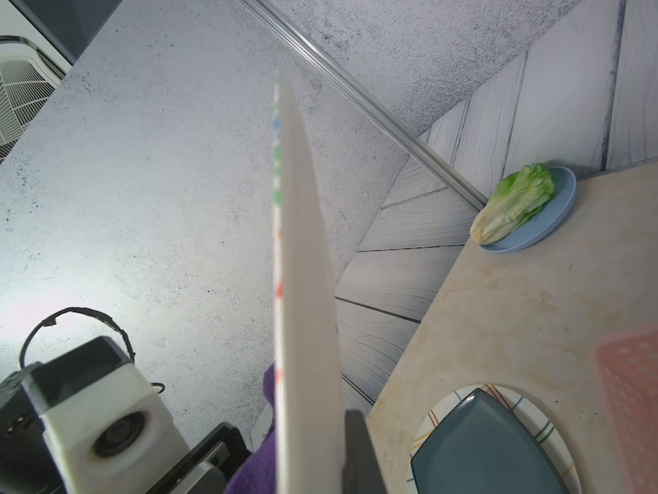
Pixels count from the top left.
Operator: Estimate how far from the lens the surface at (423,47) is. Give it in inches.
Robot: 21.0 in.
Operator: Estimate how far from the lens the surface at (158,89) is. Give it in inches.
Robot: 22.1 in.
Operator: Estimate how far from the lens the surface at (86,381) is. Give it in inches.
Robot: 4.4 in.
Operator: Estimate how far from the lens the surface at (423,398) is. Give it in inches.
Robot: 21.2 in.
